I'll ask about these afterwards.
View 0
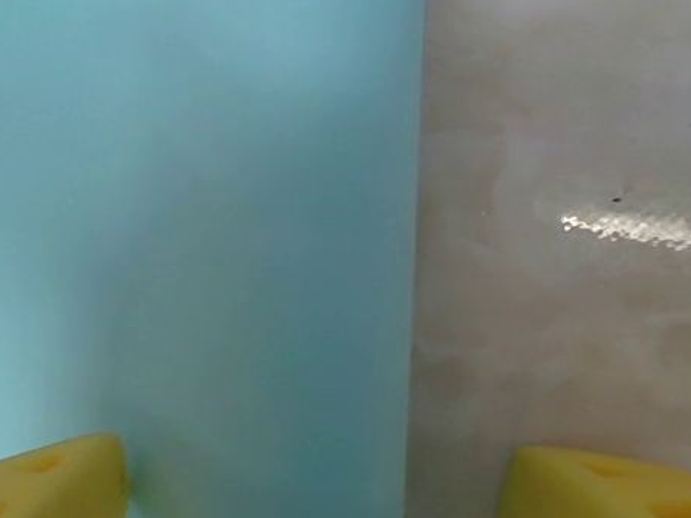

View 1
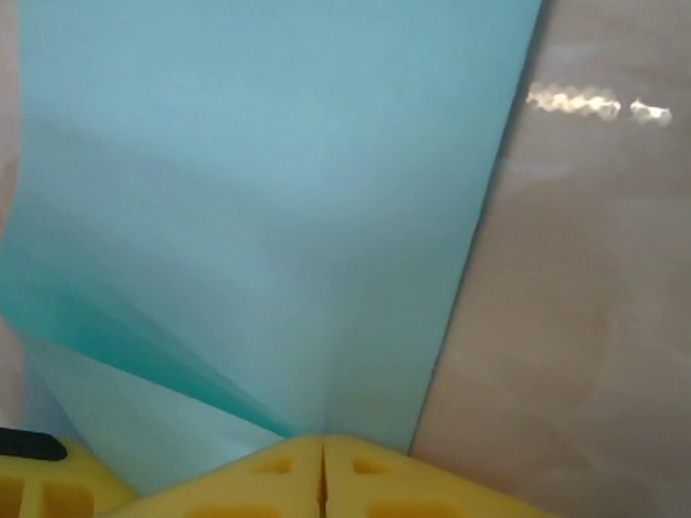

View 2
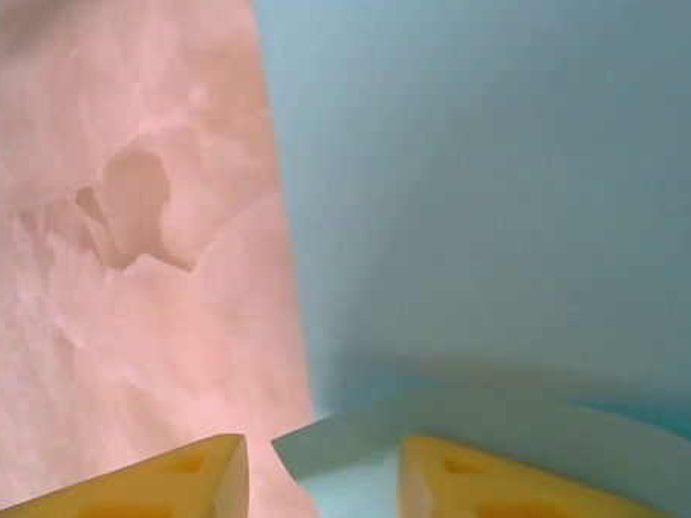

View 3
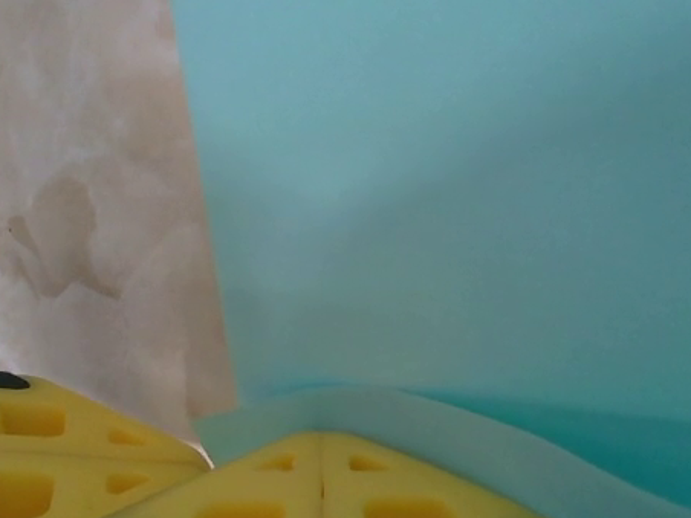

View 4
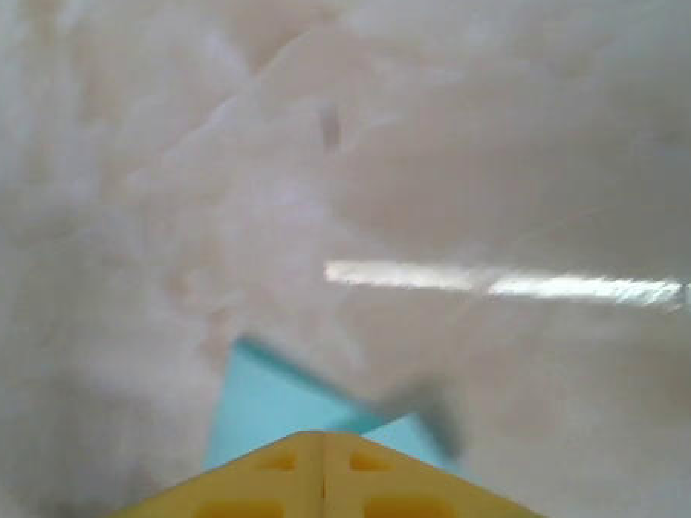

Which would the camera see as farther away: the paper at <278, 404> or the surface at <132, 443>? surface at <132, 443>
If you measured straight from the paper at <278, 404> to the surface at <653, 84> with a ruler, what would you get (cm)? 12.2
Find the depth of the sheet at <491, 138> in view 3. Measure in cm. 6.9
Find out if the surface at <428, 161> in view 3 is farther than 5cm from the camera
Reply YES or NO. YES
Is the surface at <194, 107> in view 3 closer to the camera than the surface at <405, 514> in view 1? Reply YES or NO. NO
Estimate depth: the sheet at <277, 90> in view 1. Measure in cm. 8.2
